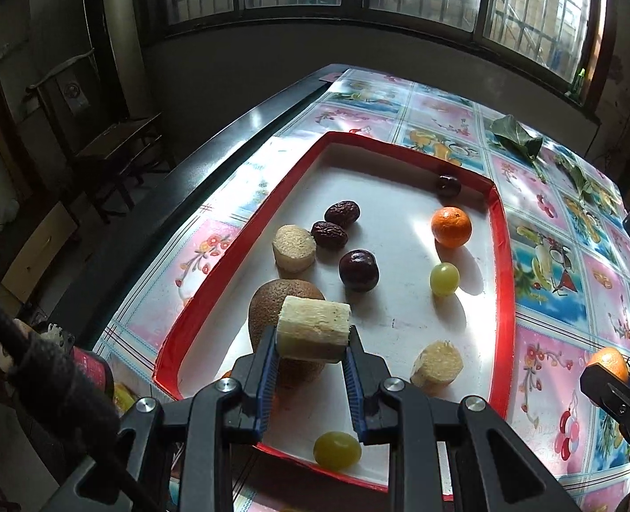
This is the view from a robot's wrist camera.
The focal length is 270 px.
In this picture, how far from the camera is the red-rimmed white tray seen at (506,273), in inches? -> 7.1 inches or so.
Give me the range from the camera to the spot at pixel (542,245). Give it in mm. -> Somewhere near 235 millimeters.
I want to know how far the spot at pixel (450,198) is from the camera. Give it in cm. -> It's about 26.1 centimeters away.
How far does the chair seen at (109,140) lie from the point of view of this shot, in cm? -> Roughly 94.8 centimeters.
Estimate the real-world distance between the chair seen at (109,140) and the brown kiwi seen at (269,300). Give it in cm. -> ~137.8 centimeters
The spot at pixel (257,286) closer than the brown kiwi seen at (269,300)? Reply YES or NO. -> NO
